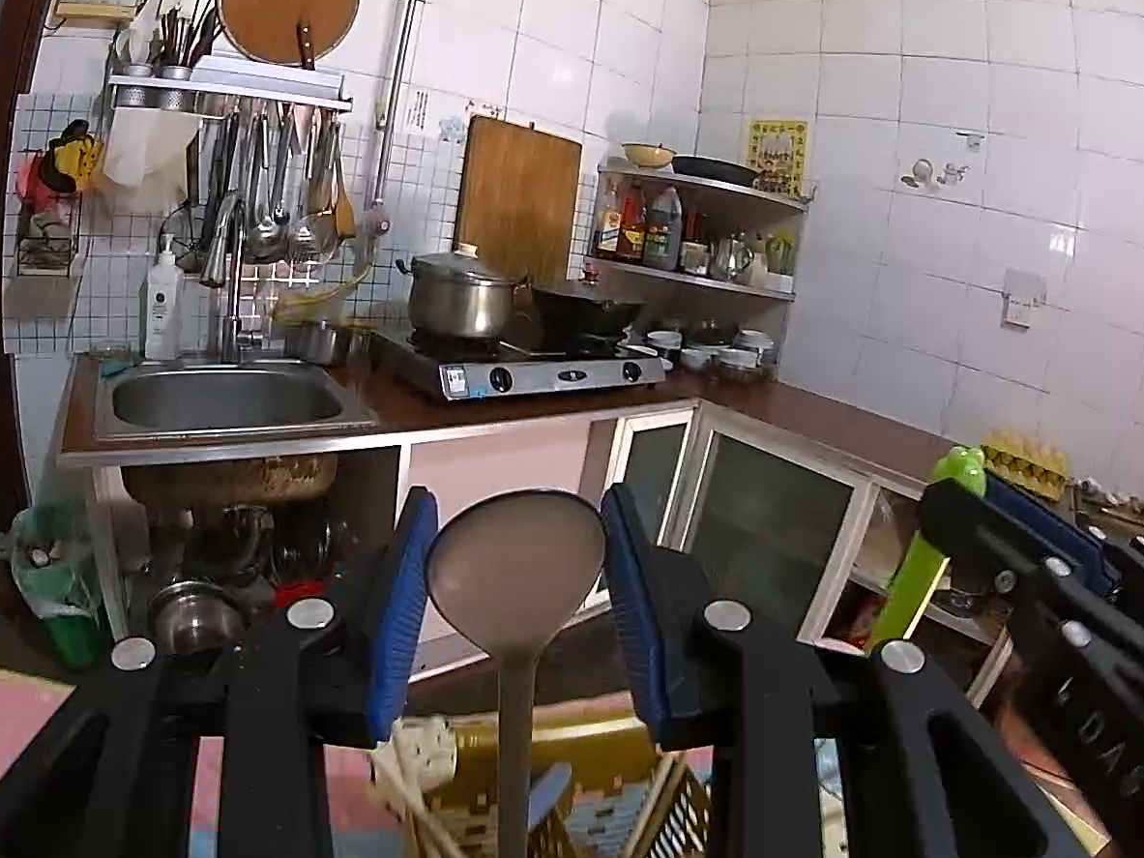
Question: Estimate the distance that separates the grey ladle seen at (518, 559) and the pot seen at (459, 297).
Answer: They're about 119.4 cm apart.

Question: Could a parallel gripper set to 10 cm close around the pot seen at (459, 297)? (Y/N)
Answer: N

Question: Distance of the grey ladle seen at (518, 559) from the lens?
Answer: It's 10.8 cm away.

